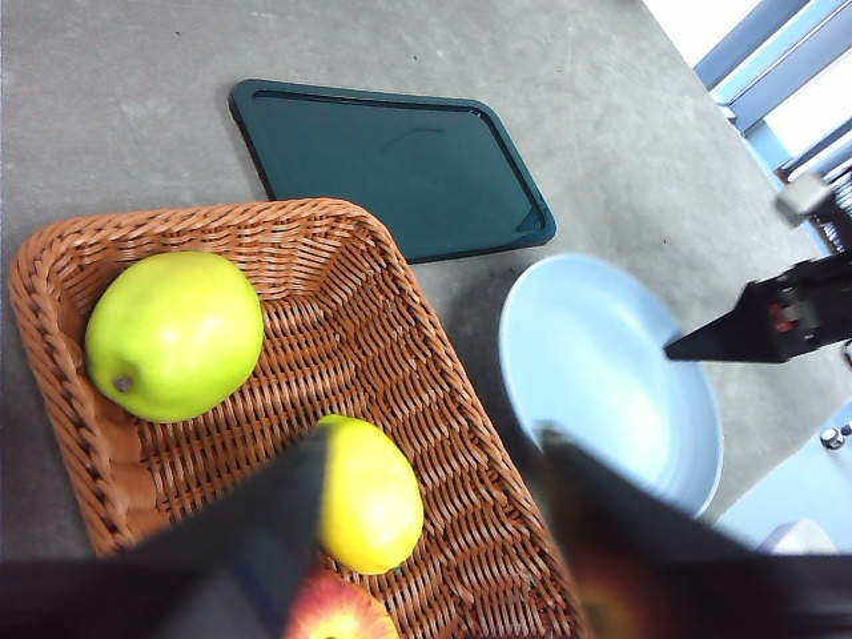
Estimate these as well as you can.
If this photo were flipped top-to-bottom, which side of the lemon would the green apple be on: left or right?

left

After mirroring the image horizontally, which of the two has the smaller x coordinate, the green apple or the lemon?

the lemon

